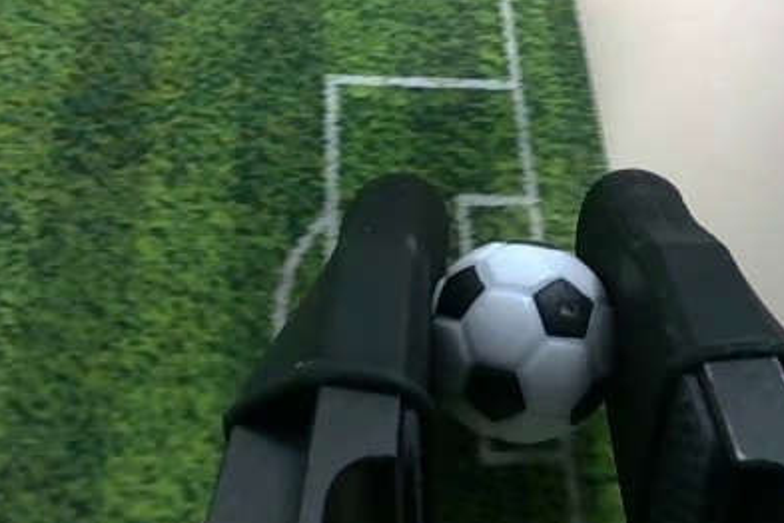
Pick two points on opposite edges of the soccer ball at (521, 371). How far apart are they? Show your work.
Physical span ≈ 2.1 cm
Opposite edges: (519, 444), (526, 244)
Span in the image = √((526 − 519)² + (444 − 244)²) = 200 px
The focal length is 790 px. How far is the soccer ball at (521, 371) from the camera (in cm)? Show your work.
Depth = focal length × physical span ÷ span in the image = 790 × 2.1 ÷ 200 = 8.3 cm
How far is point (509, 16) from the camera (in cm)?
13.1
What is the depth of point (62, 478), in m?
0.088
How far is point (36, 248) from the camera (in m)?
0.100
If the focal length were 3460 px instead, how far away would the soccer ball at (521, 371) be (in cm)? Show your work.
Depth = focal length × physical span ÷ span in the image = 3460 × 2.1 ÷ 200 = 36.3 cm
